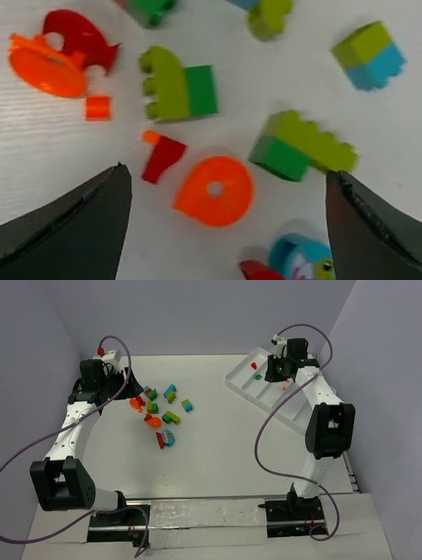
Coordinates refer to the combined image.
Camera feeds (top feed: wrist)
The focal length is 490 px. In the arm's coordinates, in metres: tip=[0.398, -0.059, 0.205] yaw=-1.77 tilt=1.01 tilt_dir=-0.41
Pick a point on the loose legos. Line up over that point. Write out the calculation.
Loose legos: at (179, 81)
Spot straight below the gripper: (152, 170)
Gap right in the image: about 0.013 m
Gap up in the image: about 0.057 m
Image right, in the arm's axes = (cos(yaw), sin(yaw)) = (cos(-1.77), sin(-1.77)) = (-0.198, -0.980)
Image up, in the arm's axes = (-sin(yaw), cos(yaw)) = (0.980, -0.198)
Move = gap right * image right + gap up * image up = 0.013 * (-0.198, -0.980) + 0.057 * (0.980, -0.198) = (0.053, -0.024) m
Goal = tip + move = (0.398, -0.059) + (0.053, -0.024) = (0.451, -0.083) m
Distance to move = sqrt(0.053^2 + (-0.024)^2) = 0.058 m
Already lined up (within 0.02 m)? 0.058 >= 0.02, so no
